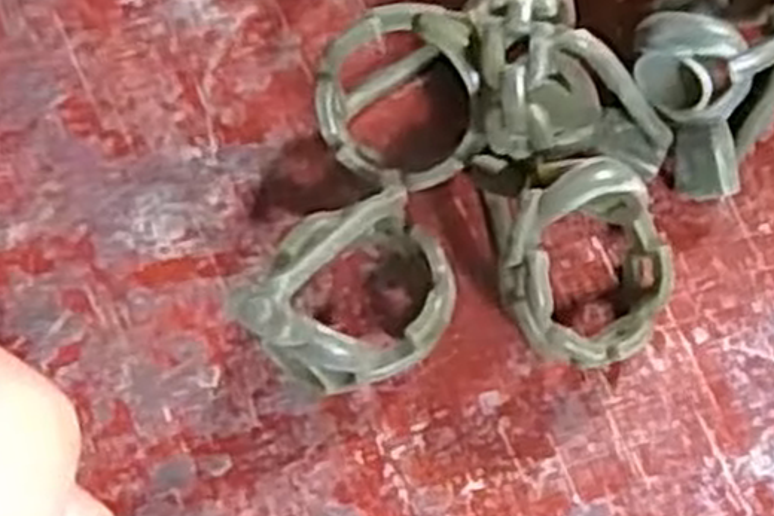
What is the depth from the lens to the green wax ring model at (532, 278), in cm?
15.0
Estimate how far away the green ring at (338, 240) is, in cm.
14.7
